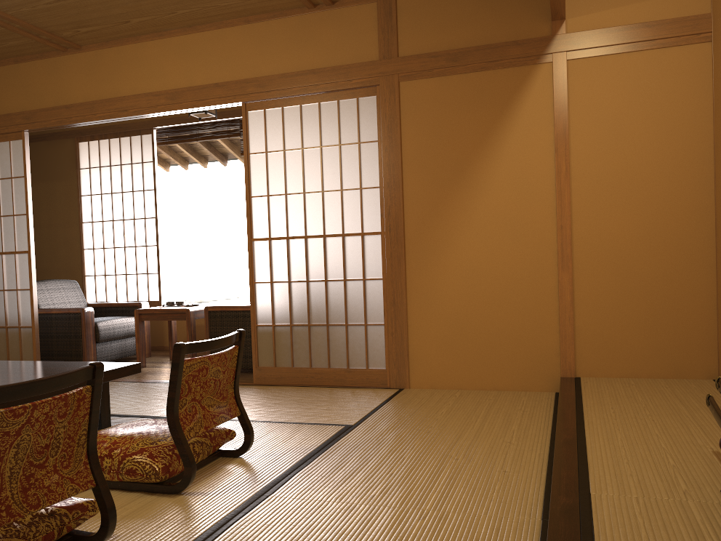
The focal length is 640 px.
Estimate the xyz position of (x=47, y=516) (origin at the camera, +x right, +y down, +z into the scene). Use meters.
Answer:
(-0.89, 0.70, 1.80)

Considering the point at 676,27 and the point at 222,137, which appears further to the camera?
the point at 222,137

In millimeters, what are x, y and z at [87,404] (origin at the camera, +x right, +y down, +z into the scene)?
(-782, 385, 1834)

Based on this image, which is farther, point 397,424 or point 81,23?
point 81,23

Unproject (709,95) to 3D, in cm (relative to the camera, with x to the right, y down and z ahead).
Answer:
(190, -95, 354)

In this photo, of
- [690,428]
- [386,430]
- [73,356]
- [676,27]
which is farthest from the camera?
[73,356]

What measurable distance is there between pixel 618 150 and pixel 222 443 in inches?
105

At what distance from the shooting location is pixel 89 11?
421 cm

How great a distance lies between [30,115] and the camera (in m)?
4.96

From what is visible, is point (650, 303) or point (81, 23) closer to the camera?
point (650, 303)

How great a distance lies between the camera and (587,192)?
374 centimetres

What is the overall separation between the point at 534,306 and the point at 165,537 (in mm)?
2593

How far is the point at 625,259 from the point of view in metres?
3.69

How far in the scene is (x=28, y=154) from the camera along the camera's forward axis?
16.6 ft

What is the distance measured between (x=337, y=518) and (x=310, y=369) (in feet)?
7.64

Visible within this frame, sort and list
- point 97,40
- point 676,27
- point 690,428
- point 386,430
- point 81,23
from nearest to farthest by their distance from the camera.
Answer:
point 690,428 < point 386,430 < point 676,27 < point 81,23 < point 97,40

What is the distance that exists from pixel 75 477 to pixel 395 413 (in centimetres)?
192

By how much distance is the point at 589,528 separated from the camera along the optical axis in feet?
5.43

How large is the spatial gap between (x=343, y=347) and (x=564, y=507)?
4986 millimetres

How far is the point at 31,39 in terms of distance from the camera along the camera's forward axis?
15.3 feet

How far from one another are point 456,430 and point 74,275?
535 centimetres

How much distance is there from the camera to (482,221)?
3.94 meters

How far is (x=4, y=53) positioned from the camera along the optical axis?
491 centimetres
